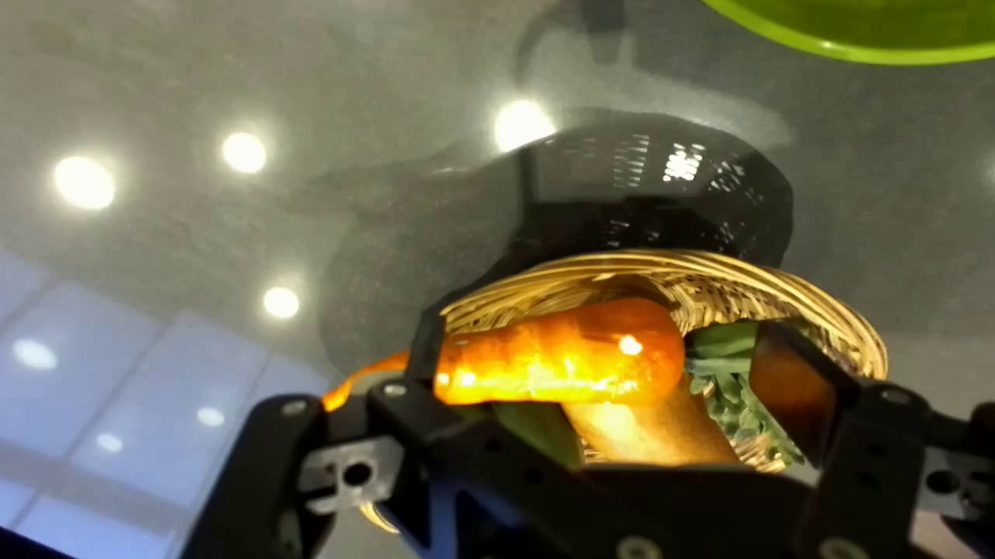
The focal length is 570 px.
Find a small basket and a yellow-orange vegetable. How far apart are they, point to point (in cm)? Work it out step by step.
Small basket: pixel (717, 297), depth ≈ 26.9 cm
Yellow-orange vegetable: pixel (595, 352), depth ≈ 20.5 cm
Gap across the image ≈ 7.0 cm
Depth gap = 26.9 - 20.5 = 6.4 cm
Total distance = √(gap across the image² + depth gap²) = √(7.0² + 6.4²) = 9.5 cm
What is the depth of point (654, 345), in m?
0.21
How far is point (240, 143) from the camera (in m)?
0.25
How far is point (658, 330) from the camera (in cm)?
20.8
